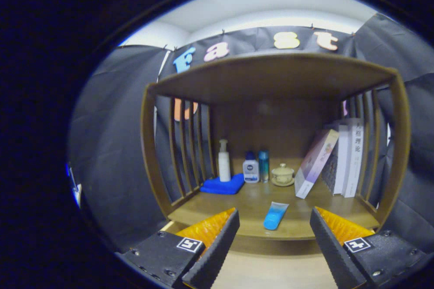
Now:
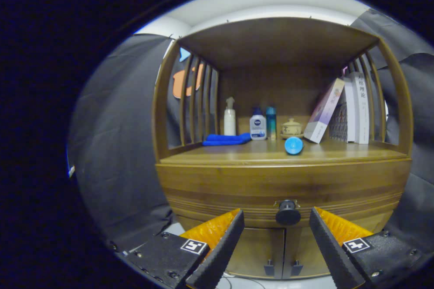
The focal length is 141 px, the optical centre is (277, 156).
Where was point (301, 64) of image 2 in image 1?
[300, 95]
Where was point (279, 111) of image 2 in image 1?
[272, 154]
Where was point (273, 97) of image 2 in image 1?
[267, 137]
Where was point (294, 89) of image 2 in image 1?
[292, 129]
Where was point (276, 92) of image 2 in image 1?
[270, 133]
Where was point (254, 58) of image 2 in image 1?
[241, 92]
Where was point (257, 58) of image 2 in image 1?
[245, 92]
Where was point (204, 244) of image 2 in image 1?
on the gripper
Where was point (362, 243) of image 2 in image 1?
on the gripper
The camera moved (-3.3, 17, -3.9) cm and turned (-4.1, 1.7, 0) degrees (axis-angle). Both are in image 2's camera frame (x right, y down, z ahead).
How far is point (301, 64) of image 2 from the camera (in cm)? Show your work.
Match in image 1: (300, 95)
Lens distortion: too large to triangulate
Depth by eye ≈ 44.7 cm
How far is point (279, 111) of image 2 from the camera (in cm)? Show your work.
Match in image 1: (272, 154)
Lens distortion: too large to triangulate
Depth by eye ≈ 51.8 cm
